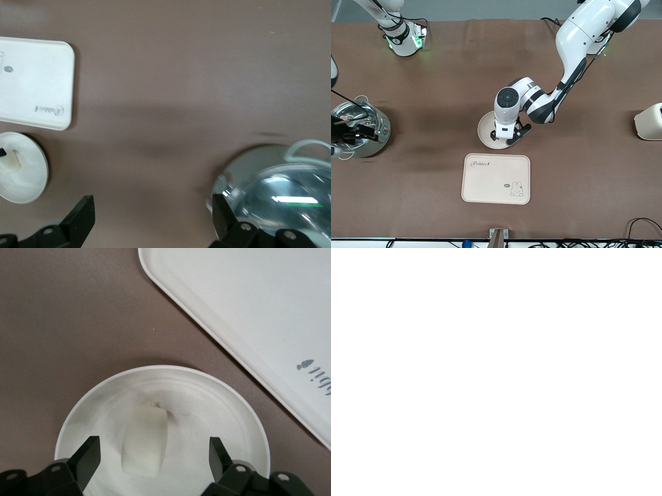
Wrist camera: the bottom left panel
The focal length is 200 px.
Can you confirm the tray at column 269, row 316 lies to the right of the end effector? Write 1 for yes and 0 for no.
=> 1
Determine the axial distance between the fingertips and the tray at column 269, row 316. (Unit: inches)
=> 1.0 inches.
